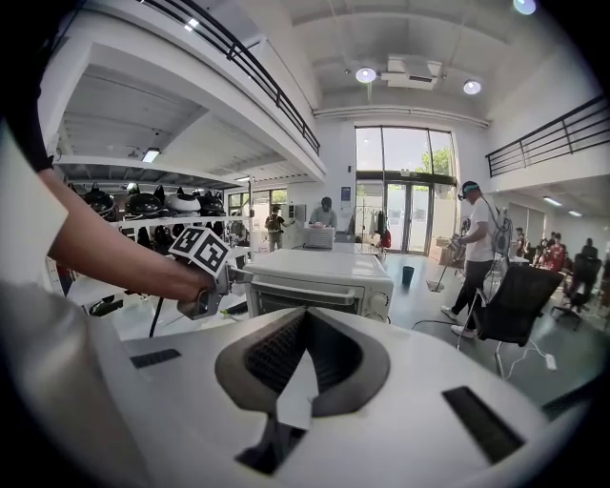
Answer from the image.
Operator: Can you tell me which is farther away, the spot at pixel column 233, row 176 or the spot at pixel column 284, row 212?
Robot: the spot at pixel column 284, row 212
Operator: Quick one: depth of the spot at pixel column 326, row 243, in m?
Robot: 1.92 m
Operator: Which sits closer to the camera, the spot at pixel column 349, row 214 or the spot at pixel column 270, row 202, in this frame?
Robot: the spot at pixel column 349, row 214
